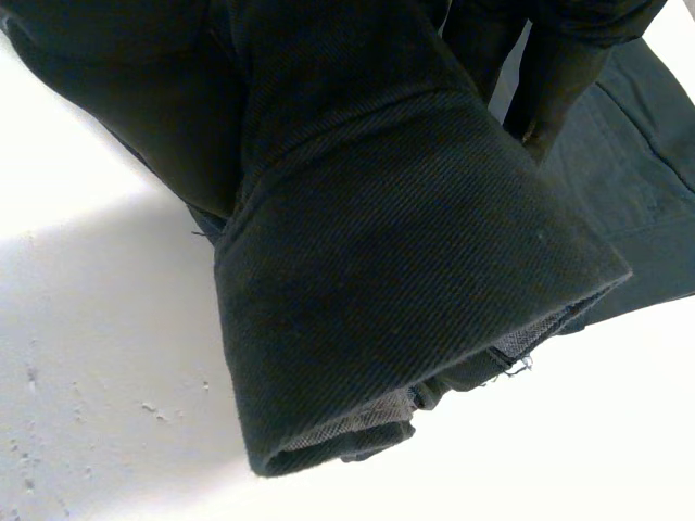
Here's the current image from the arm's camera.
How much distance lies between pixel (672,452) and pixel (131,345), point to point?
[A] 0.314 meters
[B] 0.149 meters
A
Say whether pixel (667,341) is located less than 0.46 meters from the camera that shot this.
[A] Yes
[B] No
A
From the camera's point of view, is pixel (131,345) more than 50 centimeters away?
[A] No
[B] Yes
A
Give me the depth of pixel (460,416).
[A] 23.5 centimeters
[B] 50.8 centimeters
A
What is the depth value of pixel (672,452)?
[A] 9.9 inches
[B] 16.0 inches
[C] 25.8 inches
A
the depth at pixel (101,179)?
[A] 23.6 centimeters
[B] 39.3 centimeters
A
